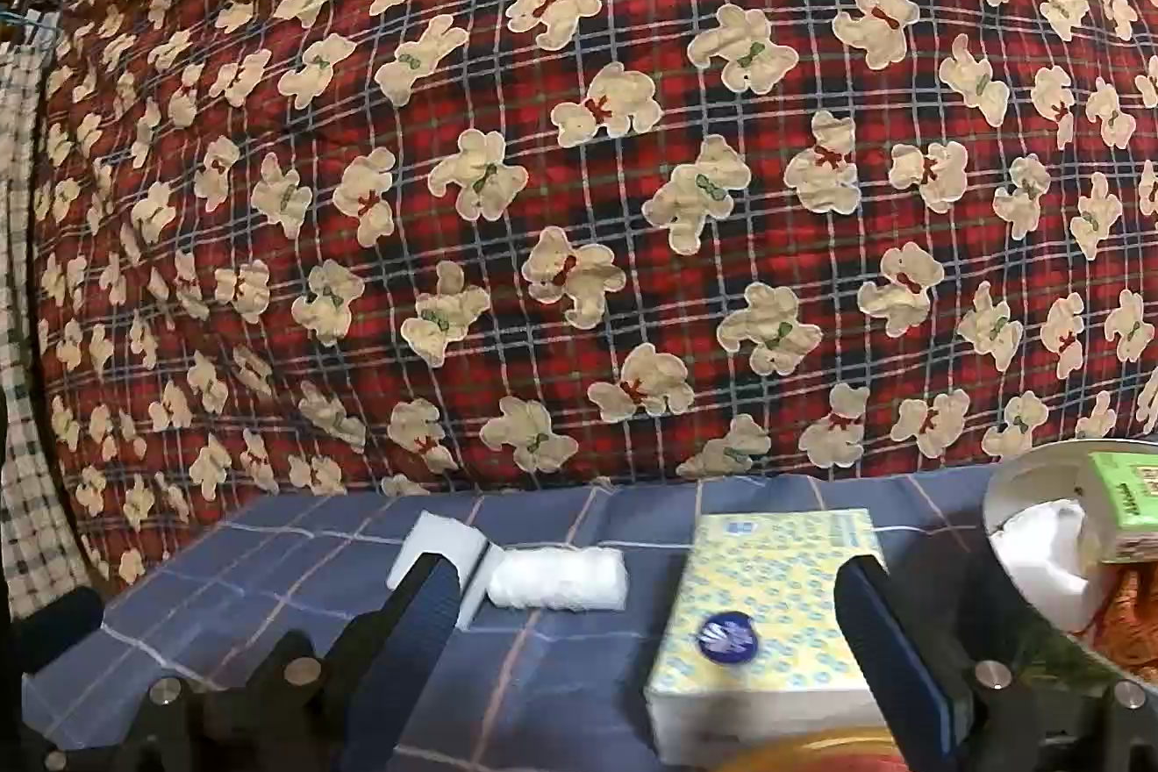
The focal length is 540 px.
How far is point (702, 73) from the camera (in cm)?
31.9
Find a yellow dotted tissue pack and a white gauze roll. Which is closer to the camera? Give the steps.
Yellow dotted tissue pack: pixel (753, 661), depth: about 16.9 cm
White gauze roll: pixel (529, 578), depth: about 28.5 cm
Depths: 16.9 < 28.5
Closer: yellow dotted tissue pack
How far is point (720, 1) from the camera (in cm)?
30.0
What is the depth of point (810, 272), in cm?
36.8
